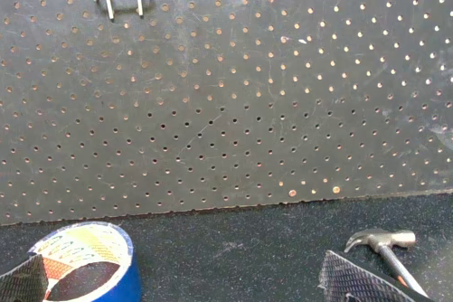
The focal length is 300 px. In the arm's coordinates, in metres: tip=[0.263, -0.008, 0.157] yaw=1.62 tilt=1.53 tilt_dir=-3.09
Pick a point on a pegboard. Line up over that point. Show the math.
Pegboard: at (212, 104)
Going straight down, the gripper lands: below the picture
Gap right in the picture ~ 0.024 m
Gap up in the picture ~ 0.231 m
Picture right, in the arm's axes = (cos(yaw), sin(yaw)) = (cos(1.62), sin(1.62)) = (-0.049, 0.999)
Picture up, in the arm's axes = (-sin(yaw), cos(yaw)) = (-0.999, -0.049)
Move = gap right * picture right + gap up * picture up = 0.024 * (-0.049, 0.999) + 0.231 * (-0.999, -0.049) = (-0.232, 0.013) m
Goal = tip + move = (0.263, -0.008) + (-0.232, 0.013) = (0.031, 0.005) m
Length of the move = sqrt((-0.232)**2 + 0.013**2) = 0.232 m
Lined up before the move (within 0.02 m)? 0.232 >= 0.02, so no
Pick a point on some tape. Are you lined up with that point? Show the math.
Tape: at (98, 240)
Going straight down, the gripper lands: below the picture
Gap right in the picture ~ -0.089 m
Gap up in the picture ~ 0.127 m
Picture right, in the arm's axes = (cos(yaw), sin(yaw)) = (cos(1.62), sin(1.62)) = (-0.049, 0.999)
Picture up, in the arm's axes = (-sin(yaw), cos(yaw)) = (-0.999, -0.049)
Move = gap right * picture right + gap up * picture up = -0.089 * (-0.049, 0.999) + 0.127 * (-0.999, -0.049) = (-0.123, -0.095) m
Goal = tip + move = (0.263, -0.008) + (-0.123, -0.095) = (0.140, -0.103) m
Length of the move = sqrt((-0.123)**2 + (-0.095)**2) = 0.155 m
Lined up (within 0.02 m)? 0.155 >= 0.02, so no
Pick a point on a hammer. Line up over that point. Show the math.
Hammer: at (375, 238)
Going straight down, the gripper lands: below the picture
Gap right in the picture ~ 0.170 m
Gap up in the picture ~ 0.137 m
Picture right, in the arm's axes = (cos(yaw), sin(yaw)) = (cos(1.62), sin(1.62)) = (-0.049, 0.999)
Picture up, in the arm's axes = (-sin(yaw), cos(yaw)) = (-0.999, -0.049)
Move = gap right * picture right + gap up * picture up = 0.170 * (-0.049, 0.999) + 0.137 * (-0.999, -0.049) = (-0.145, 0.163) m
Goal = tip + move = (0.263, -0.008) + (-0.145, 0.163) = (0.118, 0.155) m
Length of the move = sqrt((-0.145)**2 + 0.163**2) = 0.218 m
Lined up before the move (within 0.02 m)? 0.218 >= 0.02, so no
